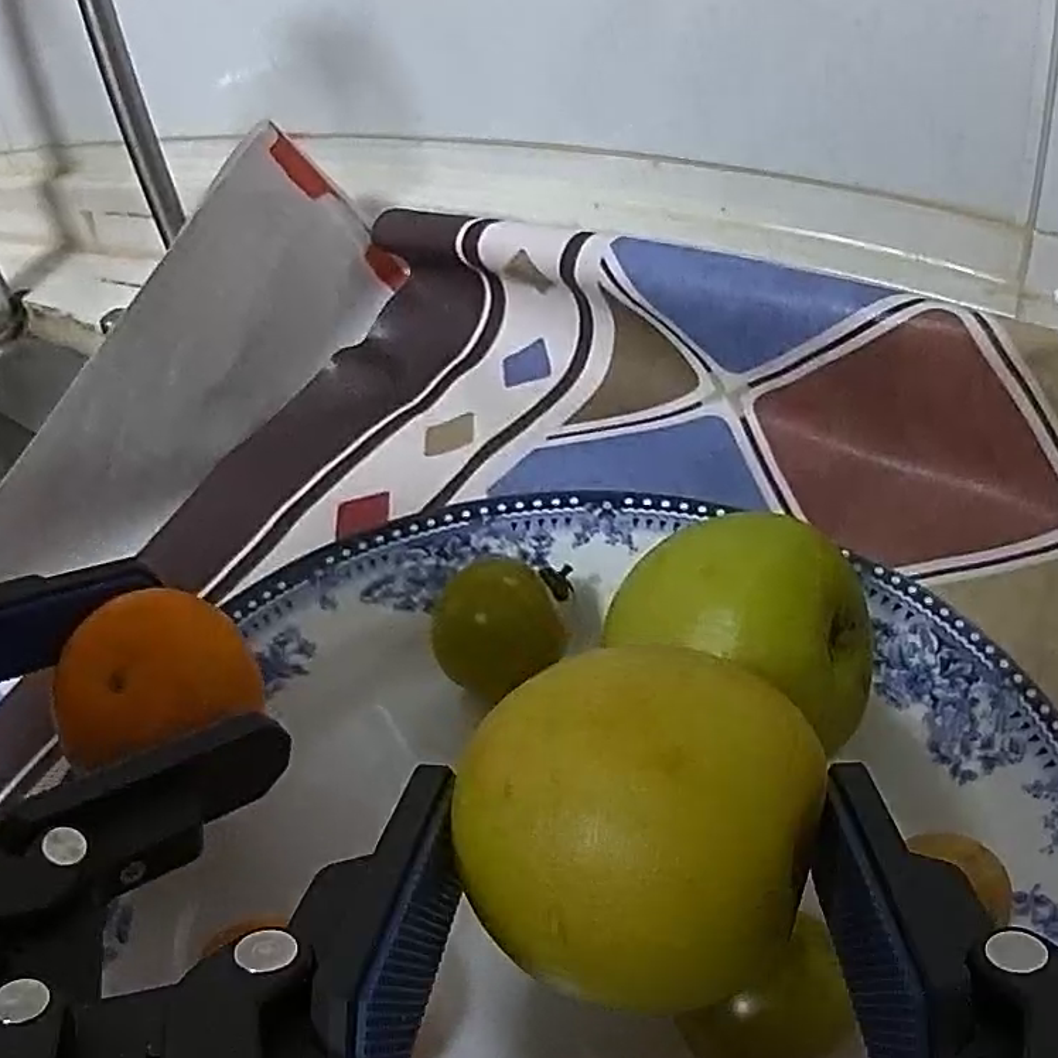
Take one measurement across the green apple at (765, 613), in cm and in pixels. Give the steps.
Real span ≈ 4.4 cm
Edge pixels: (646, 555), (871, 664)
Span in the image = √((871 - 646)² + (664 - 555)²) = 250 px
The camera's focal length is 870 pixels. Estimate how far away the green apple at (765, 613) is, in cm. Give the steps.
Depth = focal length × real span / span in the image = 870 × 4.4 / 250 = 15.3 cm
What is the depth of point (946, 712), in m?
0.162
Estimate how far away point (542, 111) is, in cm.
24.3
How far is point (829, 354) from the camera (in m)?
0.214
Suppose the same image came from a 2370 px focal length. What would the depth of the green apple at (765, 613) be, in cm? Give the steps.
Depth = focal length × real span / span in the image = 2370 × 4.4 / 250 = 41.7 cm
